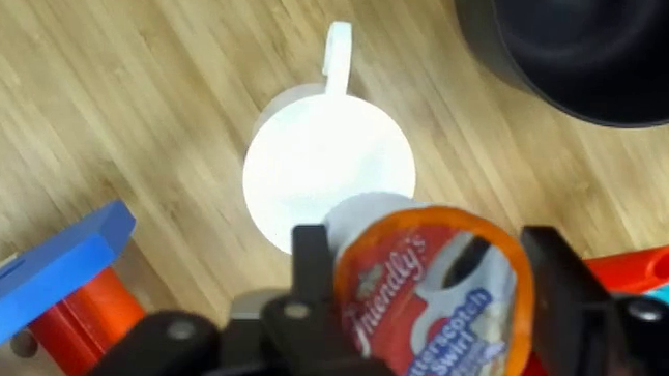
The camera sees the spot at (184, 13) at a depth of 14.9 inches.
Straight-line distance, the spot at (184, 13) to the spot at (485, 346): 10.7 inches.
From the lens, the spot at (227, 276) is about 16.3 inches away.
